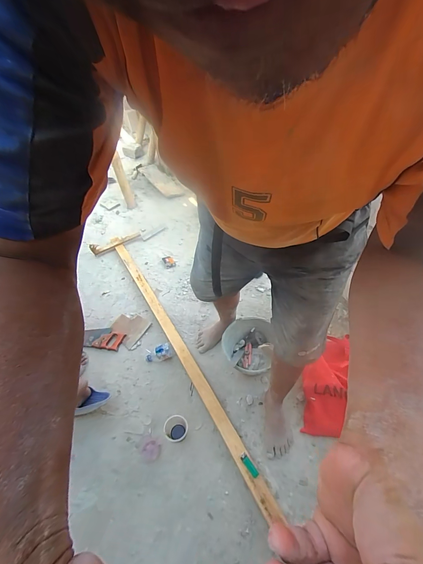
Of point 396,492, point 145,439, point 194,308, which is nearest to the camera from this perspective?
point 396,492

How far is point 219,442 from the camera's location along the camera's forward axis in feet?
3.40

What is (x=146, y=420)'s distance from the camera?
110.1 cm

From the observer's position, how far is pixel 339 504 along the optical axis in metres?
0.17

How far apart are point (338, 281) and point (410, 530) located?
0.53m

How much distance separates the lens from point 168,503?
930 millimetres

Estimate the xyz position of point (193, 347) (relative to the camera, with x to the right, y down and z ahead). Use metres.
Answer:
(-0.086, 0.320, 1.297)

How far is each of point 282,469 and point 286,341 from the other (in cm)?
56.4

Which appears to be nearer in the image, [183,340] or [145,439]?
[145,439]

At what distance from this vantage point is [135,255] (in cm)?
175.8

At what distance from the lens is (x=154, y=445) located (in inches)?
40.60

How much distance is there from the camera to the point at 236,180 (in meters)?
0.26

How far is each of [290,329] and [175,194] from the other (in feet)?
6.11

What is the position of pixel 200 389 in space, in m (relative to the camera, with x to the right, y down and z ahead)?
(-0.047, 0.458, 1.138)

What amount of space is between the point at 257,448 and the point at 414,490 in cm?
102.6

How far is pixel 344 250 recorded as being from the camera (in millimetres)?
550

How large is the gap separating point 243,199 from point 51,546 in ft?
0.93

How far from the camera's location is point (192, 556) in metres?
0.83

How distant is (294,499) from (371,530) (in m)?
1.01

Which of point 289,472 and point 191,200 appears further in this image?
point 191,200

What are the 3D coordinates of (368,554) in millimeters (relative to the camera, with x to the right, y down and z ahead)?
(76, 133, 130)

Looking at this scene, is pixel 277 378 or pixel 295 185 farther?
pixel 277 378

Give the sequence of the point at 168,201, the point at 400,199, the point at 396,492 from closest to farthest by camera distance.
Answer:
the point at 396,492, the point at 400,199, the point at 168,201
